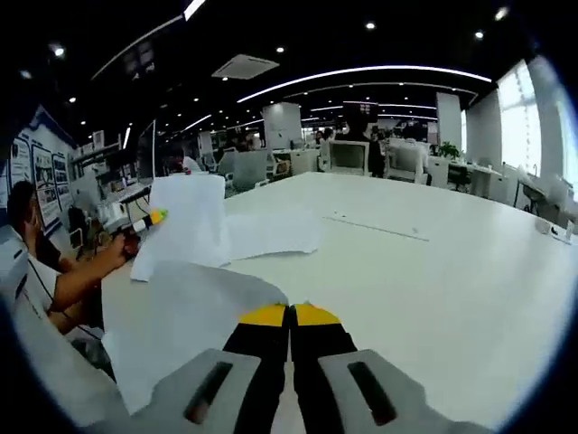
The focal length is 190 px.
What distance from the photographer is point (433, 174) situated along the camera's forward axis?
2188mm

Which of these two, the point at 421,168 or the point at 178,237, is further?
the point at 421,168

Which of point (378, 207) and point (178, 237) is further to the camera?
point (378, 207)

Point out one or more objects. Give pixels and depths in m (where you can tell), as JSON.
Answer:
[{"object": "curved white sheet", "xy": [185, 316], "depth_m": 0.223}, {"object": "seated person", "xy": [32, 231]}, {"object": "tabletop", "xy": [433, 271], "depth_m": 0.255}]

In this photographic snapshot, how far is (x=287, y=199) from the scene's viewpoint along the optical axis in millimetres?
691

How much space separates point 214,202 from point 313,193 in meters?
0.408

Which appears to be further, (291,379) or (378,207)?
(378,207)

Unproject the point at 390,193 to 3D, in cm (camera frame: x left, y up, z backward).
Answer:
(-40.2, 10.1, -67.6)

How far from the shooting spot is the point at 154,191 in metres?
0.414

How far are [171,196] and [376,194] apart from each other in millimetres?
683

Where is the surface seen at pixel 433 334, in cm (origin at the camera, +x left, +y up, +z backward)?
(-18.0, -14.4, -15.1)

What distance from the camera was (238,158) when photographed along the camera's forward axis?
87.46 inches

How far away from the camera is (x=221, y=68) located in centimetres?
230.5

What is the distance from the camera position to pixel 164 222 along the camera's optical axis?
1.289 feet

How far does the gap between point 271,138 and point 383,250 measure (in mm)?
5918

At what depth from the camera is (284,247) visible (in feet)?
1.269

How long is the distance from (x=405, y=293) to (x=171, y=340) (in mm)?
338

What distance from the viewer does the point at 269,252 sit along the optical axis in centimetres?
37.3
